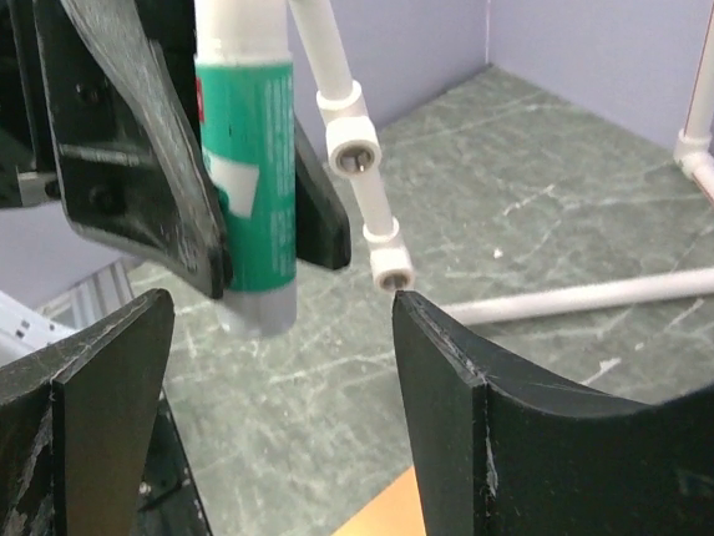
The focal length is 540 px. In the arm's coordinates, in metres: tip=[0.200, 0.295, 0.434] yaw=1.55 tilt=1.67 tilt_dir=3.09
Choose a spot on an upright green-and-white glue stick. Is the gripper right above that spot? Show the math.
Upright green-and-white glue stick: pixel (246, 150)
Spot straight below the gripper: (283, 302)
Error right in the image ~ 0.011 m (measured in the arm's xy plane; from this camera angle, the point appears left of the landing spot)
Error up in the image ~ -0.008 m (measured in the arm's xy plane; from this camera angle, the point appears above the landing spot)
Image right, in the arm's axes = (cos(yaw), sin(yaw)) = (cos(1.55), sin(1.55)) = (0.021, 1.000)
Image up, in the arm's axes = (-sin(yaw), cos(yaw)) = (-1.000, 0.021)
Move = error right * image right + error up * image up = 0.011 * (0.021, 1.000) + (-0.008) * (-1.000, 0.021) = (0.008, 0.011) m
Target = tip + move = (0.200, 0.295) + (0.008, 0.011) = (0.208, 0.306) m
Length of the move = sqrt(0.008**2 + 0.011**2) = 0.014 m
Lined up (within 0.02 m)? 0.014 < 0.02, so yes
